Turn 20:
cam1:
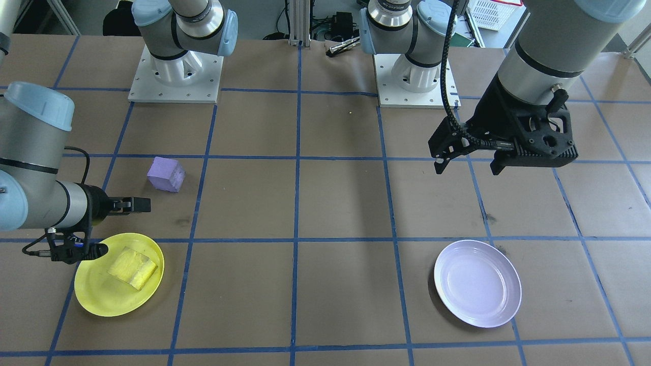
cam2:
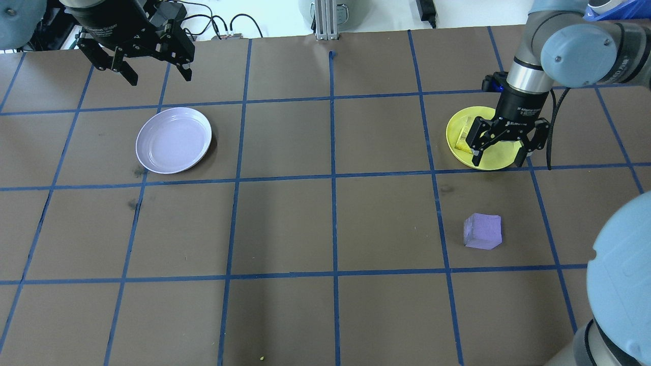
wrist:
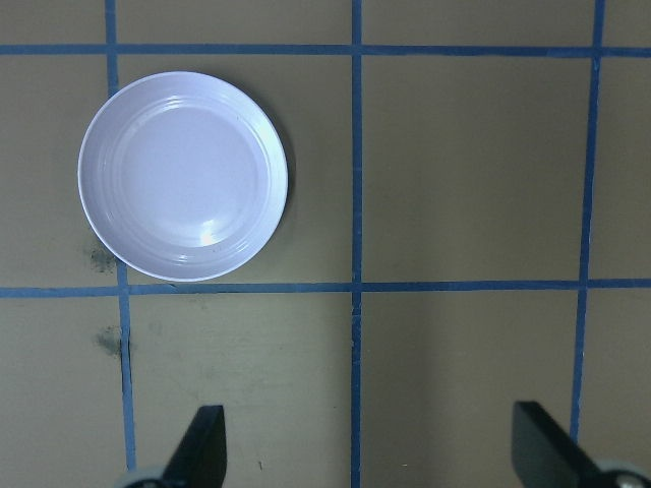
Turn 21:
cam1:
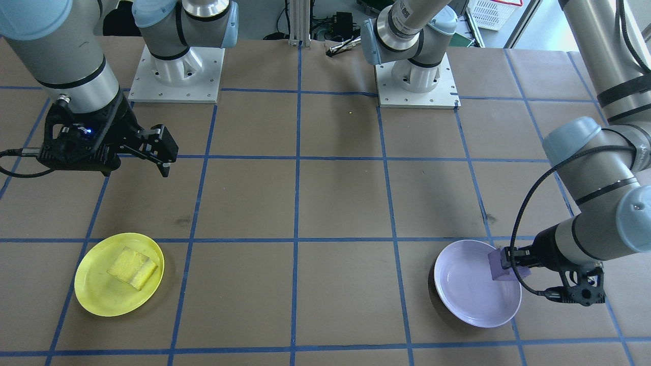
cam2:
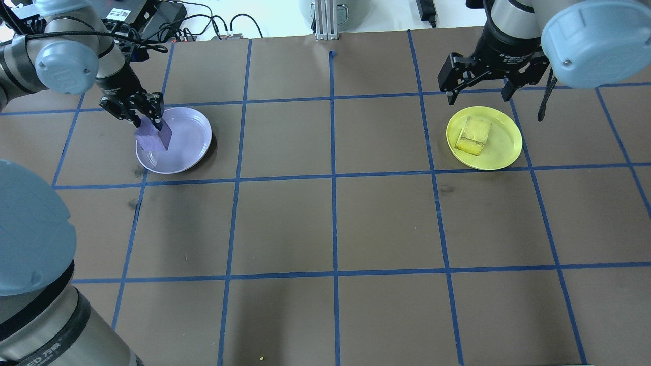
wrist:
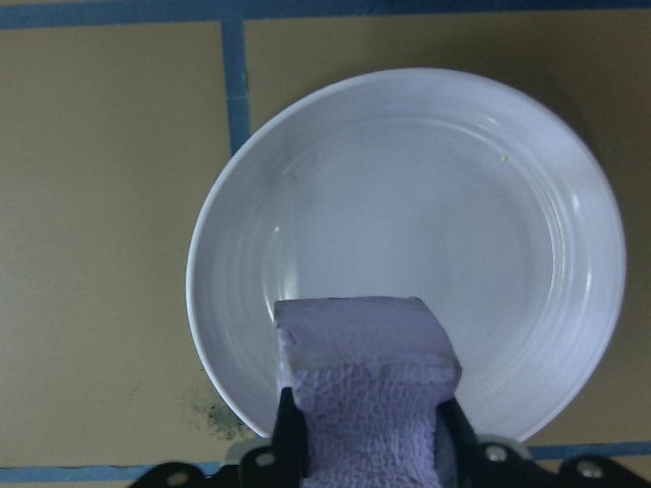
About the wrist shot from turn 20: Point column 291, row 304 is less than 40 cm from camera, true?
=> Nope
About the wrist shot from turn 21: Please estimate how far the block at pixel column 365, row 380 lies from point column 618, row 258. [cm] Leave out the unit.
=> 14.5
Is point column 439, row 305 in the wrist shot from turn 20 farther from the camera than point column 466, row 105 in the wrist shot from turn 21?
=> Yep
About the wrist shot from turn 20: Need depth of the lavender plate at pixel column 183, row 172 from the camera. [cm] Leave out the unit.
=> 47.1
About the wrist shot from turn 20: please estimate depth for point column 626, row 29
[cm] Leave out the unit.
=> 47.2
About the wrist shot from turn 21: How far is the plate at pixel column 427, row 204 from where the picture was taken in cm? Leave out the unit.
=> 22.6
